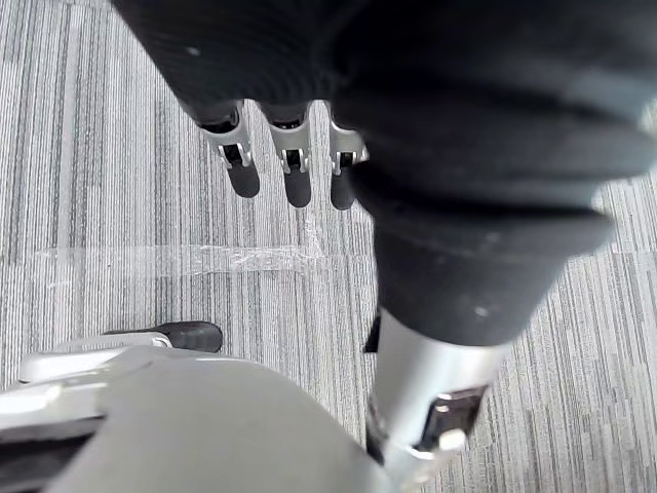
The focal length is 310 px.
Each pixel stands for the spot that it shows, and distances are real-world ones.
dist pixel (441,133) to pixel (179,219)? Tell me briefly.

Straight-line distance, pixel (441,133) to pixel (179,219): 58.1 centimeters.

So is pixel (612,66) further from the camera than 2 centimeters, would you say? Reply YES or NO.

YES

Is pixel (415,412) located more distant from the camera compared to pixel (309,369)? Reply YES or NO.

NO

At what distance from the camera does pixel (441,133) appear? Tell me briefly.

In camera coordinates, pixel (441,133) has a depth of 4.5 centimeters.

